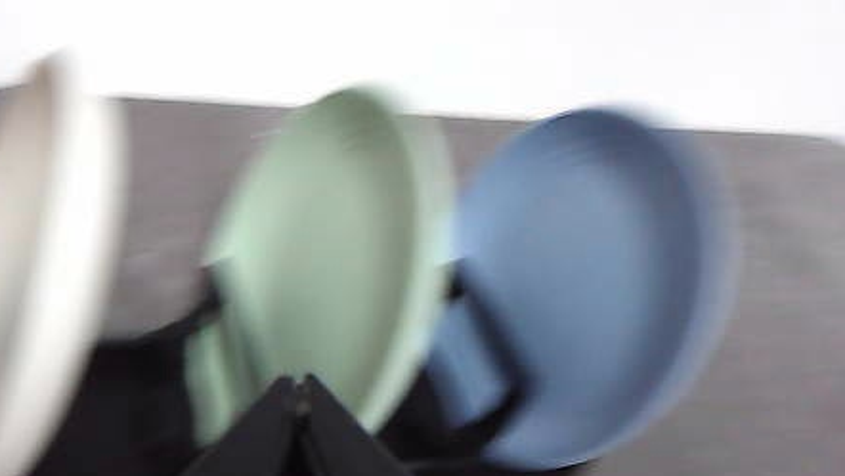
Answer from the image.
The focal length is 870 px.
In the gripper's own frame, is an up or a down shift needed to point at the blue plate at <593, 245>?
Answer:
down
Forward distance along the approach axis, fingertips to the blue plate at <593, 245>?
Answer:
349 mm
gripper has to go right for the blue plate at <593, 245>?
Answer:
yes
